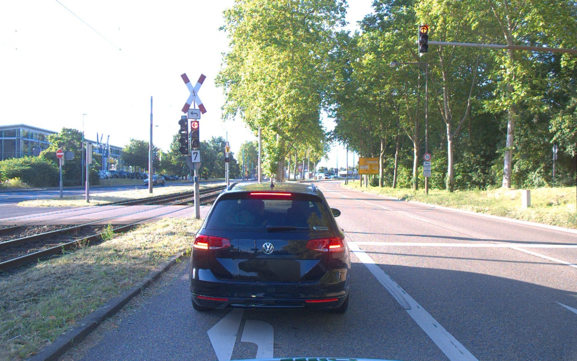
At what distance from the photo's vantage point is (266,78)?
121 ft

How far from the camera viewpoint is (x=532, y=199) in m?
23.7

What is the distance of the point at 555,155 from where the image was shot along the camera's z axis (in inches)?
1376

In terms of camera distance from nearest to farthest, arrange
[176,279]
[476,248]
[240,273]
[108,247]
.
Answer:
1. [240,273]
2. [176,279]
3. [108,247]
4. [476,248]

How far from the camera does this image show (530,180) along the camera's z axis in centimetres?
4029

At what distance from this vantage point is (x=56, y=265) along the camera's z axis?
8.10 meters

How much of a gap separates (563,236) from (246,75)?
32658 millimetres

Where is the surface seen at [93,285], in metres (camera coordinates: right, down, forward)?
(-2.60, 1.34, 6.33)

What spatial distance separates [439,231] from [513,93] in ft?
59.9

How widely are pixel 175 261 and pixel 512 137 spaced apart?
2872cm

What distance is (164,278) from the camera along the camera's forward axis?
7288 millimetres

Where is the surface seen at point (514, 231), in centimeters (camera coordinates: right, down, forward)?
(700, 161, 1532)

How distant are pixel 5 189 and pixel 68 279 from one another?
5464 cm

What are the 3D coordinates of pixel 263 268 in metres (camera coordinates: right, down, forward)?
(-0.29, 0.85, 4.78)

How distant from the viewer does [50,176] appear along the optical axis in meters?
63.8

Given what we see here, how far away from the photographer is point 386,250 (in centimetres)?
1071

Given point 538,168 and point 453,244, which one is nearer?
point 453,244

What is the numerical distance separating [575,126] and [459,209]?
8.93 meters

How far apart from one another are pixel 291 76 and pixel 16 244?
26.7m

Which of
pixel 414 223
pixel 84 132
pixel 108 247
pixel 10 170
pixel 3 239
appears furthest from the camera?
pixel 84 132

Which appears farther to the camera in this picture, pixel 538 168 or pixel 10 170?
pixel 10 170

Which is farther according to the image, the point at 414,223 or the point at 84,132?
the point at 84,132

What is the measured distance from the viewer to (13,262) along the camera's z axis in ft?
31.1
